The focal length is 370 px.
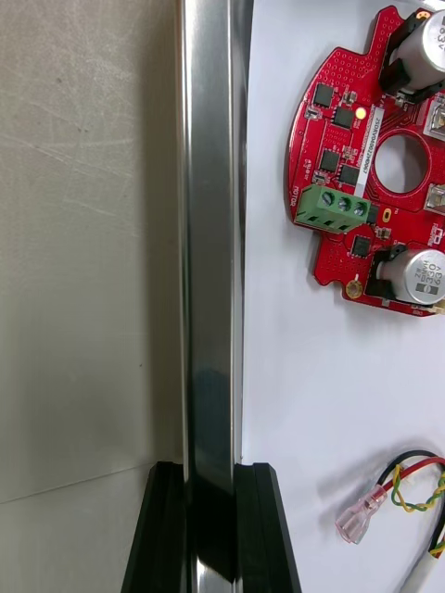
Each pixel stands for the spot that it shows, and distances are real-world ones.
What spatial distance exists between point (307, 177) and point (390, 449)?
0.107m

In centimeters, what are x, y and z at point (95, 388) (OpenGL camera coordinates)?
(-3.4, -2.6, -10.3)

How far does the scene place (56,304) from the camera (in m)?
0.097

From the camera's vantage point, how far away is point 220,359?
86 millimetres

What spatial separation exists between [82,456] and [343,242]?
4.01 inches

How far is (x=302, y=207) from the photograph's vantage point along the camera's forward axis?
108 millimetres

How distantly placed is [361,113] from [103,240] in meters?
0.087

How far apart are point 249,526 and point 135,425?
45mm

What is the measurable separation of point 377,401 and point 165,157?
11.2 cm

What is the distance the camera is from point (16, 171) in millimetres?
90

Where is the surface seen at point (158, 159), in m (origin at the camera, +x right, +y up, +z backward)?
(-0.015, 0.037, -0.100)

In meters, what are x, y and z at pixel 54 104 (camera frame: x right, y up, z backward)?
(-0.040, 0.048, -0.091)

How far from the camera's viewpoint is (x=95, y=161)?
9.5 centimetres

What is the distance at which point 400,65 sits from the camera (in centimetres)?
10.3

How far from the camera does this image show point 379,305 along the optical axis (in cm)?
12.3

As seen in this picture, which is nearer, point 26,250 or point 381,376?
point 26,250

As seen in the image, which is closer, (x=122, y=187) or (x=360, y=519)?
(x=122, y=187)

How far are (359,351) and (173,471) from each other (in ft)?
0.246

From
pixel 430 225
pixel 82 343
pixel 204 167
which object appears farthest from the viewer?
pixel 430 225

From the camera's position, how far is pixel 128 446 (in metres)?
0.108

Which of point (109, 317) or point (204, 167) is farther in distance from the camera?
point (109, 317)

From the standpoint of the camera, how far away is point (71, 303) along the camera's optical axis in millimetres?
98

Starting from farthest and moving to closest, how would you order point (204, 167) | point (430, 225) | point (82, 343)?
1. point (430, 225)
2. point (82, 343)
3. point (204, 167)
